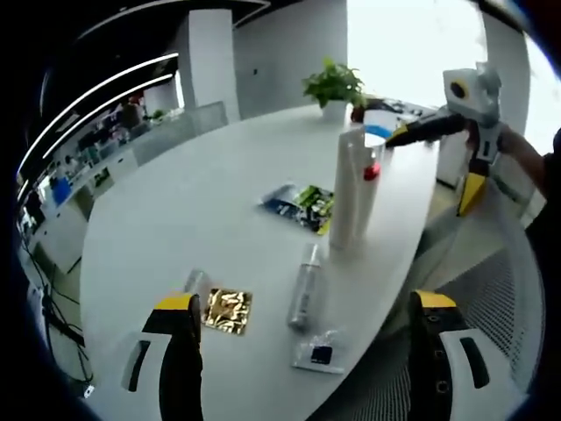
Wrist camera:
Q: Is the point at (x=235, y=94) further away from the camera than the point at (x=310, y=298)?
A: yes
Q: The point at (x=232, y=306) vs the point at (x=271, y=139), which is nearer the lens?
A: point at (x=232, y=306)
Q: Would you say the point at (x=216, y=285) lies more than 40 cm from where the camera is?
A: no
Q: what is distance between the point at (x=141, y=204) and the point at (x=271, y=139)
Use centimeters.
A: 54.6
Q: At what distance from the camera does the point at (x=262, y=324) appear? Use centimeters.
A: 20.2
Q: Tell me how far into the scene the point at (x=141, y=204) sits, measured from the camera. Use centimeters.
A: 42.1
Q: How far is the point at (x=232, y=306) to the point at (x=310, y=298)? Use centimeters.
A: 10.8
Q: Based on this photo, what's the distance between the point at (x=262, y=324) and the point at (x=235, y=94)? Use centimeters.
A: 298.9
